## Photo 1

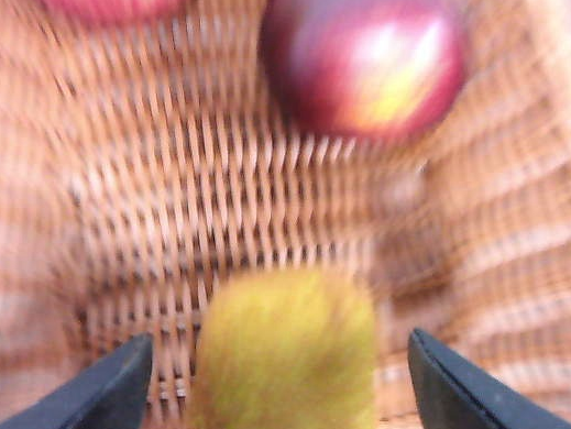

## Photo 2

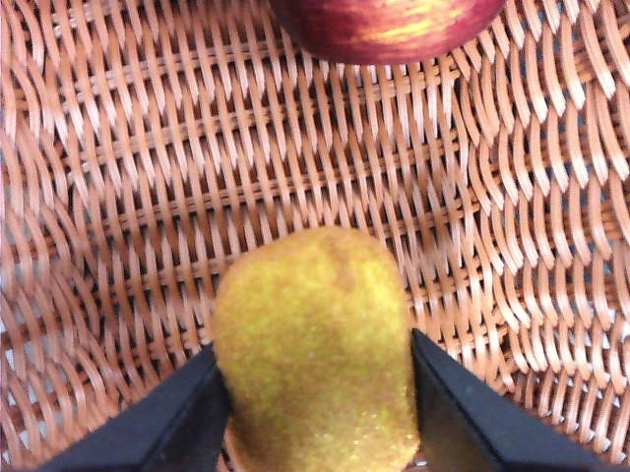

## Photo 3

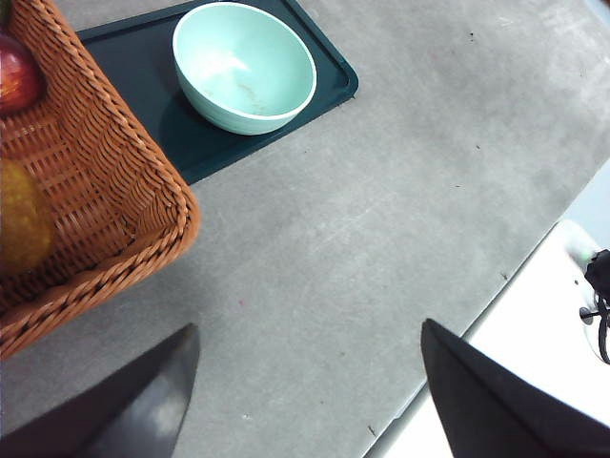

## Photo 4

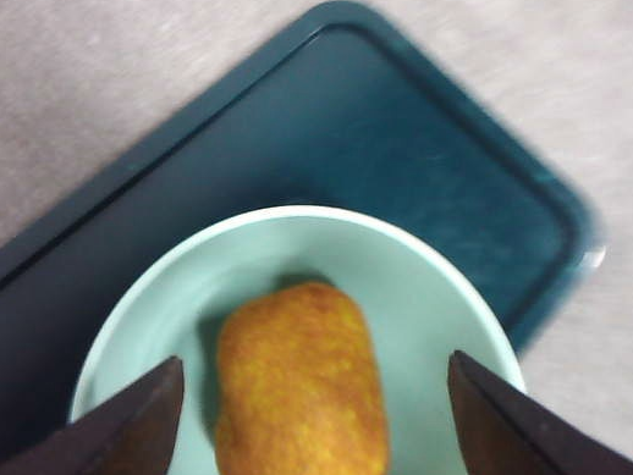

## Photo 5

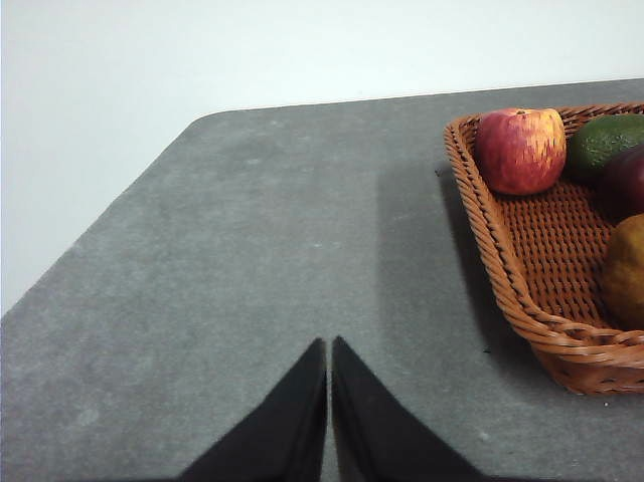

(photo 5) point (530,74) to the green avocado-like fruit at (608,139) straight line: 36.5 centimeters.
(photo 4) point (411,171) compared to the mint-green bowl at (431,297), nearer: The mint-green bowl at (431,297).
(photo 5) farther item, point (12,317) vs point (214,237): Point (214,237).
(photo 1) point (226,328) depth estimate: 13.0 centimeters.
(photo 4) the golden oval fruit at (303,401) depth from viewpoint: 16.1 centimeters.
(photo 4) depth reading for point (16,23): 23.4 centimeters.
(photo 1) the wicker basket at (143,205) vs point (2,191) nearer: Point (2,191).
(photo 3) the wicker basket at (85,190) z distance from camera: 31.7 centimeters.
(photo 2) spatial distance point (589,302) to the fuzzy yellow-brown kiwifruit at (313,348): 8.1 centimeters.
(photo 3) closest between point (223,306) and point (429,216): Point (223,306).
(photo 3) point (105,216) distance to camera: 31.5 centimeters.
